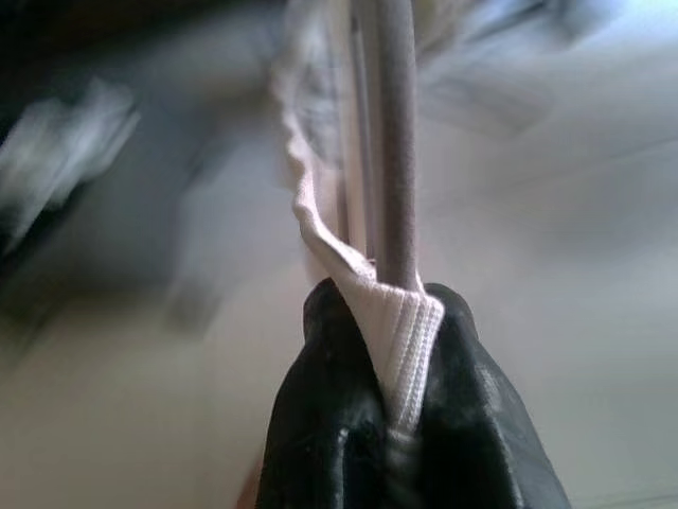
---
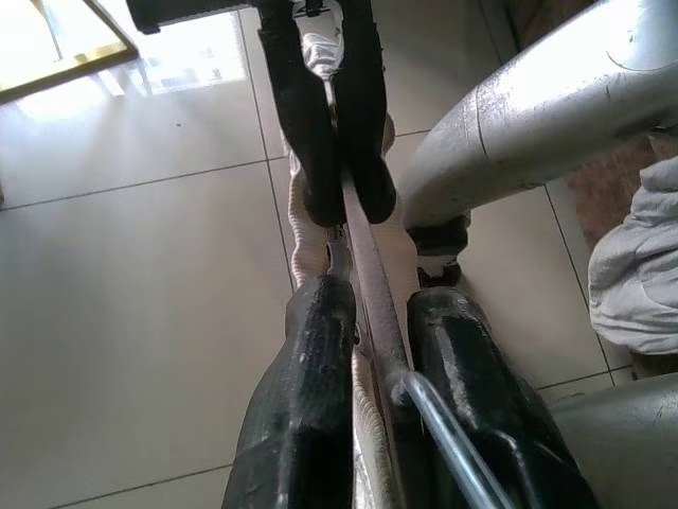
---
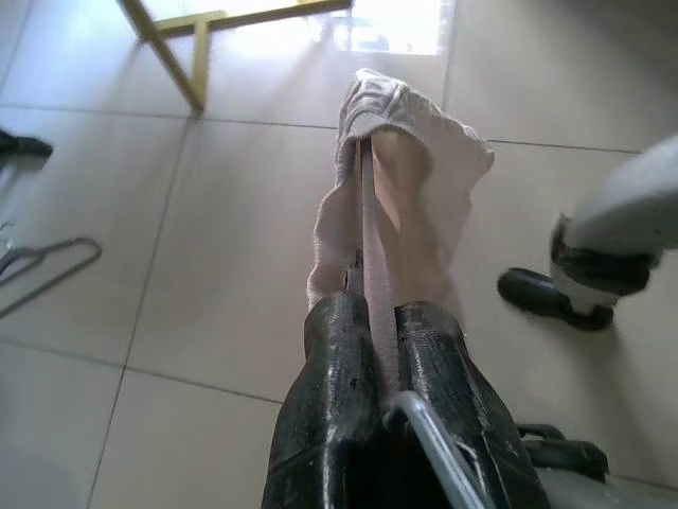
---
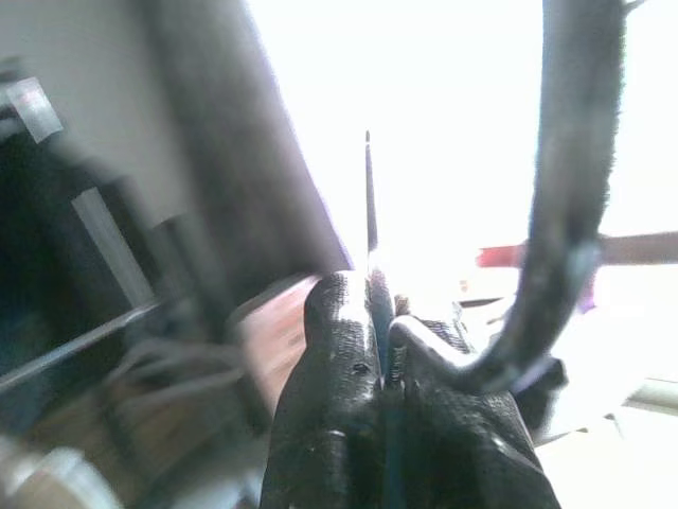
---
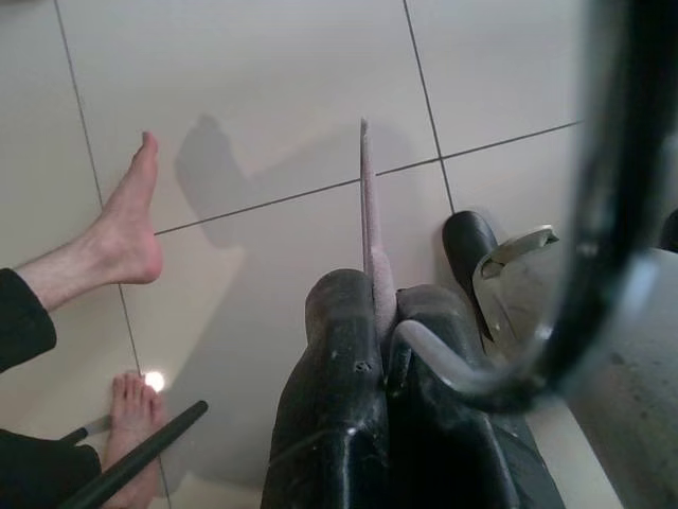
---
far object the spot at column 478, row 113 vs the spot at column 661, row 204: spot at column 478, row 113
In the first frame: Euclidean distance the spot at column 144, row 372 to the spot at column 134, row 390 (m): 0.039
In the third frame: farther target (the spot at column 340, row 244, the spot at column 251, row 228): spot at column 251, row 228
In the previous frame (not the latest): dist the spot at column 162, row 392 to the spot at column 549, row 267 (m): 0.974
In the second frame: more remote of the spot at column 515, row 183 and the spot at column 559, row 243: spot at column 559, row 243
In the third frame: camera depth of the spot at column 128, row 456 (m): 0.845
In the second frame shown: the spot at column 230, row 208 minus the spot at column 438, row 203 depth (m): 0.448
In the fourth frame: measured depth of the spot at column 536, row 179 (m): 0.061
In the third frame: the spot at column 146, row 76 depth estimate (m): 1.006
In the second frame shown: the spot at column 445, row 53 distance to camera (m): 0.927
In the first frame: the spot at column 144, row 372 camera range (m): 0.860
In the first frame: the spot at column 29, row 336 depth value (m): 0.799
